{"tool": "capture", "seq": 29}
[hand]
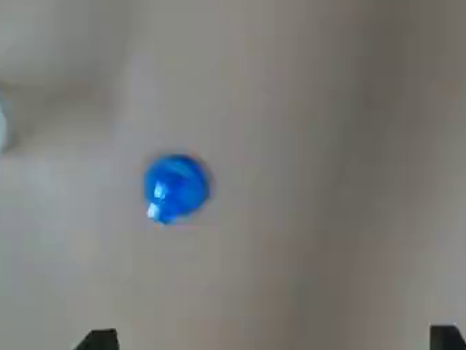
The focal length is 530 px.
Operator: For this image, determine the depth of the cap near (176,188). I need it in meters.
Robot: Roughly 0.553 meters
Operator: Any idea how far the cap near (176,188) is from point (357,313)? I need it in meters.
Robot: Roughly 0.224 meters
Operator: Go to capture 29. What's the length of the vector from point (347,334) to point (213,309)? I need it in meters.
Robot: Roughly 0.144 meters
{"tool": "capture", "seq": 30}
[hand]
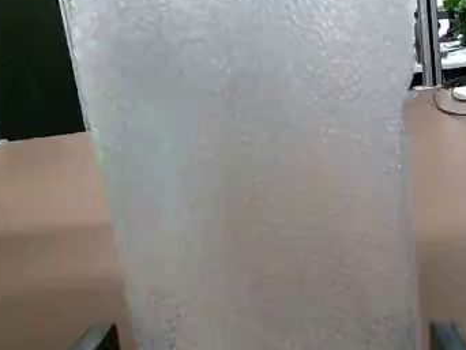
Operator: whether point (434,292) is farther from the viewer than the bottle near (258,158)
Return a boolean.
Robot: True
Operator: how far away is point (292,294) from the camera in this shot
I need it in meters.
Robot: Roughly 0.121 meters
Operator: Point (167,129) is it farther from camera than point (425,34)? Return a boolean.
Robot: False
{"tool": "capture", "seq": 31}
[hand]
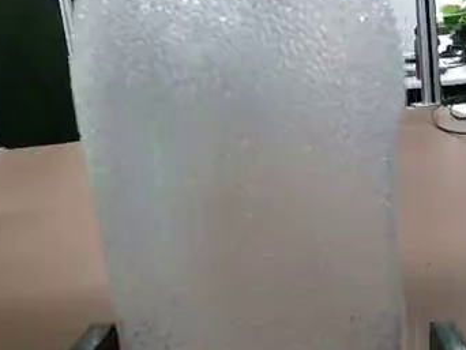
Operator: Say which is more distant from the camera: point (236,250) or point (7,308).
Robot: Point (7,308)
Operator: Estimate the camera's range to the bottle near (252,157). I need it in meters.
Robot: Roughly 0.114 meters
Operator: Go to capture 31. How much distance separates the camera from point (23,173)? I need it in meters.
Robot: Roughly 1.076 meters
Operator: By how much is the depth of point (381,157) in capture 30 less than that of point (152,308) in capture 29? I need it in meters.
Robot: 0.476 meters
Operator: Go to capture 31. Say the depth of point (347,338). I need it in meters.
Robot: Roughly 0.127 meters
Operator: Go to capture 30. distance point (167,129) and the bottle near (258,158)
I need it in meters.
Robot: Roughly 0.021 meters
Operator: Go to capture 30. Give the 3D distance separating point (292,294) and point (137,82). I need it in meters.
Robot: Roughly 0.058 meters
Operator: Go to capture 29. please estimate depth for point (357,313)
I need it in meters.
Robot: Roughly 0.531 meters
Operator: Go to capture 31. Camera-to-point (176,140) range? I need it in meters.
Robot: Roughly 0.115 meters
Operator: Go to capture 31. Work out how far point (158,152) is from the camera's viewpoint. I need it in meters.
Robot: Roughly 0.117 meters
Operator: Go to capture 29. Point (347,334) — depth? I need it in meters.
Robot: Roughly 0.537 meters
